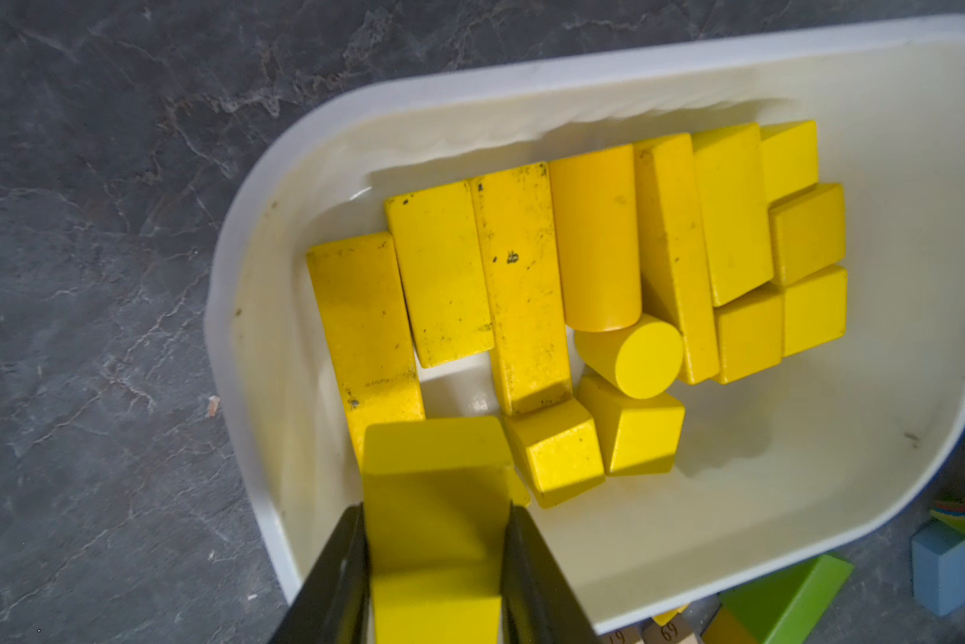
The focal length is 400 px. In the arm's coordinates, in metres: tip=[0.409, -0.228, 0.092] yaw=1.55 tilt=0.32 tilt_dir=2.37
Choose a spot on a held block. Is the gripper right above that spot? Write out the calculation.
Held block: at (435, 454)
Going straight down, the gripper lands at: (433, 531)
Offset right in the image ≈ -0.001 m
Offset up in the image ≈ 0.024 m
Image right, in the arm's axes = (cos(yaw), sin(yaw)) = (cos(1.55), sin(1.55)) = (0.021, 1.000)
Image up, in the arm's axes = (-sin(yaw), cos(yaw)) = (-1.000, 0.021)
Move = offset right × image right + offset up × image up = -0.001 × (0.021, 1.000) + 0.024 × (-1.000, 0.021) = (-0.024, 0.000) m
Target = tip + move = (0.409, -0.228) + (-0.024, 0.000) = (0.385, -0.228) m
Length of the move = √((-0.024)² + 0.000²) = 0.024 m
Lined up (within 0.02 m)? 0.024 ≥ 0.02, so no
